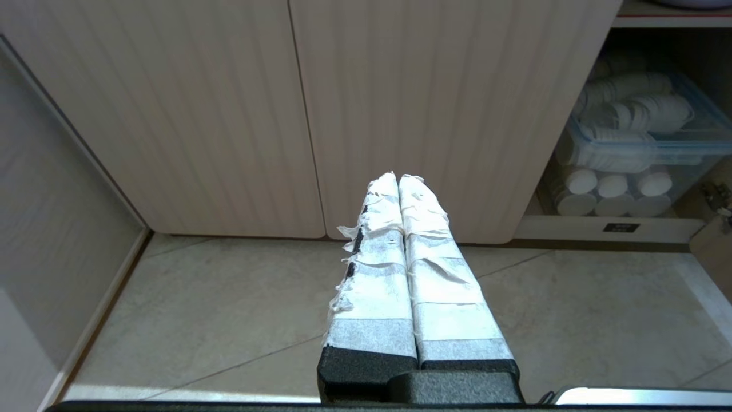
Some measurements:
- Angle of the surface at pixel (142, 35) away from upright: 1°
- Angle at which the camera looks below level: 48°
